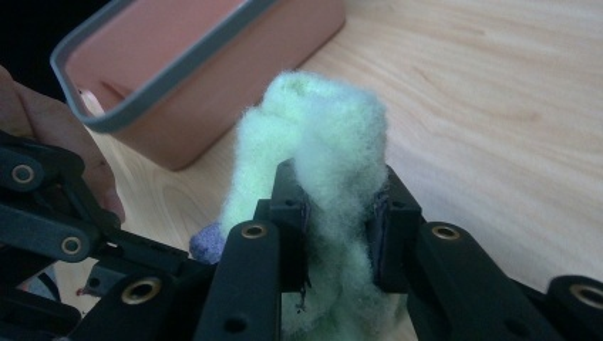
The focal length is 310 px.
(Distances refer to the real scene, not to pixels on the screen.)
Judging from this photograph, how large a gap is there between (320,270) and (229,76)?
0.22 meters

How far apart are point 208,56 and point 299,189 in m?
0.19

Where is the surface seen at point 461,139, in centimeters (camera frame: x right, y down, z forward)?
(11.2, -2.2, 21.3)

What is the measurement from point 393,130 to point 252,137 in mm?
166

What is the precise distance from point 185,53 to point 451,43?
0.709 feet

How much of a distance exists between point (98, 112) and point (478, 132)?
1.103 feet

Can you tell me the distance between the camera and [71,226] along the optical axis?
0.275 ft

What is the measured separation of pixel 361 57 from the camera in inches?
11.32

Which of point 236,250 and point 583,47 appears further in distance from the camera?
point 583,47

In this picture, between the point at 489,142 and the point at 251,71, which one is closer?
the point at 489,142

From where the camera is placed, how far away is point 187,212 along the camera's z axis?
26.4 cm

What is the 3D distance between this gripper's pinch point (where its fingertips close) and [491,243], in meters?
0.12

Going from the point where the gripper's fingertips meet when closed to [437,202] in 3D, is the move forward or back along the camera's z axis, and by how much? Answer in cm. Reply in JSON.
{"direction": "forward", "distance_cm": 8.5}

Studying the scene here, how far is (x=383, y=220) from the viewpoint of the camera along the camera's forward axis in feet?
0.25

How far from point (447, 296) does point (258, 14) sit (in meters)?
0.24

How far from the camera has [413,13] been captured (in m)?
0.29

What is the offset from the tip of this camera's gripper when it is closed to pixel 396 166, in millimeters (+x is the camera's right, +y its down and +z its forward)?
(59, -11, 108)

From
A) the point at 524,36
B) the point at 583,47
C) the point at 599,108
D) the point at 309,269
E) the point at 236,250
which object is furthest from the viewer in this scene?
the point at 524,36

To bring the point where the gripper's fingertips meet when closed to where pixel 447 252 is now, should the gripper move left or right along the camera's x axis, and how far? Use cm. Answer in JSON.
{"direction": "right", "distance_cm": 2.1}

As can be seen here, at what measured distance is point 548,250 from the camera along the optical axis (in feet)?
0.54

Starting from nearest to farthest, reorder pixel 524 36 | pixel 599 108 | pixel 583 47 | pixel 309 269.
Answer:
pixel 309 269, pixel 599 108, pixel 583 47, pixel 524 36

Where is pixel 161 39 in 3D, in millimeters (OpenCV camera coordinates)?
(-170, -163, 377)

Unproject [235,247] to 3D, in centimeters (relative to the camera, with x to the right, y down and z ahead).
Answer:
(-1.3, 1.6, 6.4)

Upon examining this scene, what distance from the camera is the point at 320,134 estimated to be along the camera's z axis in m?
0.08

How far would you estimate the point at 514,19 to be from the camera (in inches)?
9.88

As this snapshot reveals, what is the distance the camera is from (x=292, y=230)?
75 millimetres

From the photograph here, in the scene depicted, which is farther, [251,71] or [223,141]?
[223,141]
